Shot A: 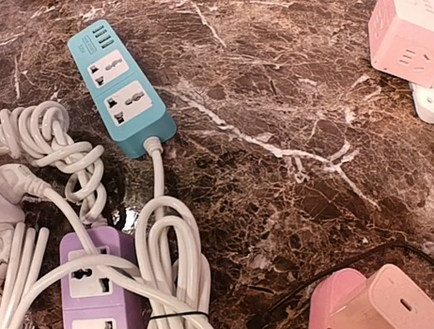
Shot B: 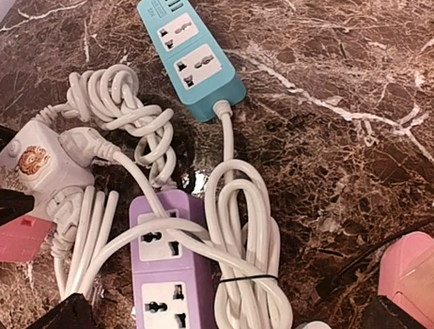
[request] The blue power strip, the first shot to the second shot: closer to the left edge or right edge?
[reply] right edge
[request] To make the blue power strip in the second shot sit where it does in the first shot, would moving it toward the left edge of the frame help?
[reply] yes
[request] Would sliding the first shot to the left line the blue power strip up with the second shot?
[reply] no
